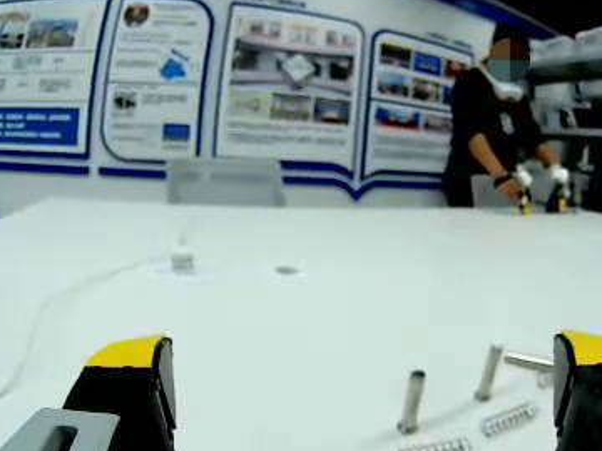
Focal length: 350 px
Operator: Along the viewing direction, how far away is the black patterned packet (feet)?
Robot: This image doesn't seem to have a black patterned packet in it.
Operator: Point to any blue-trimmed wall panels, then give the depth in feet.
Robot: column 164, row 74, 6.4 ft
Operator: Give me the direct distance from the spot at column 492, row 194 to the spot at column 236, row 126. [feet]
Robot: 5.1 ft
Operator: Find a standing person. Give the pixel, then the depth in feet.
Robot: column 492, row 134, 4.6 ft
